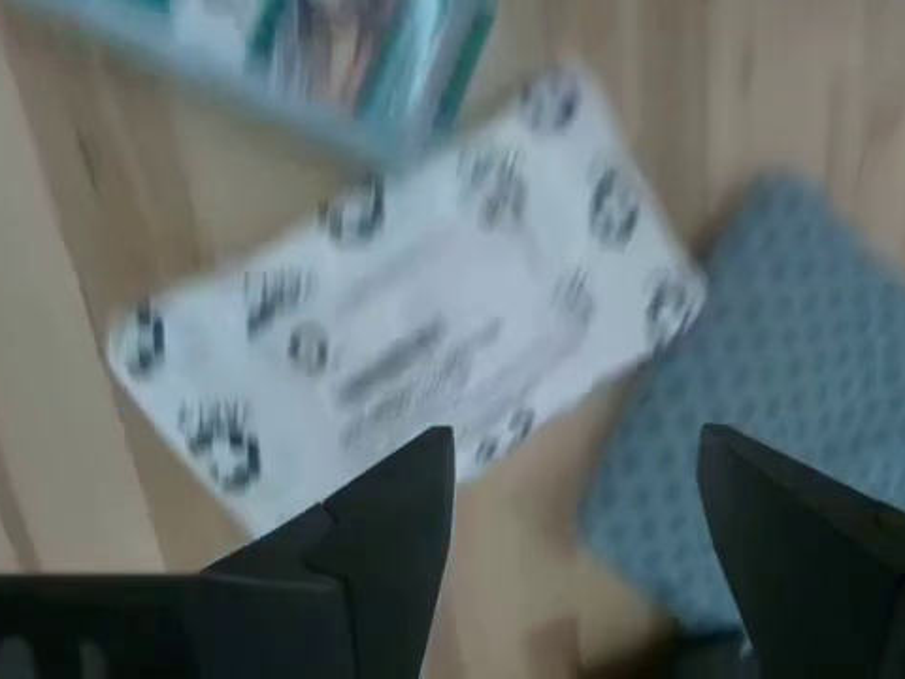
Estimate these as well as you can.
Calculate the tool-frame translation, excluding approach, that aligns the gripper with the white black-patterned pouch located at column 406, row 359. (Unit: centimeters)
left by 4.8; down by 2.3
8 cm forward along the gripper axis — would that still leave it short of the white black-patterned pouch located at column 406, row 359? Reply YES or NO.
YES.
